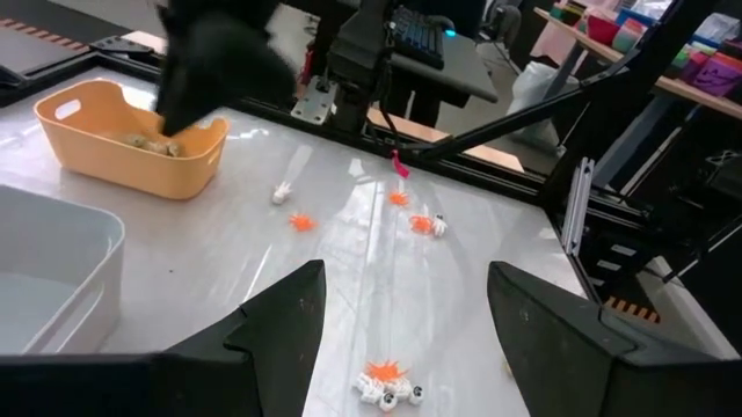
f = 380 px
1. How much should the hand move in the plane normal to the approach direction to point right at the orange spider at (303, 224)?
0.089 meters to the left, 0.098 meters down
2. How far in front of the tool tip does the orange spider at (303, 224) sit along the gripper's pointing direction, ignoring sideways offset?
0.286 meters
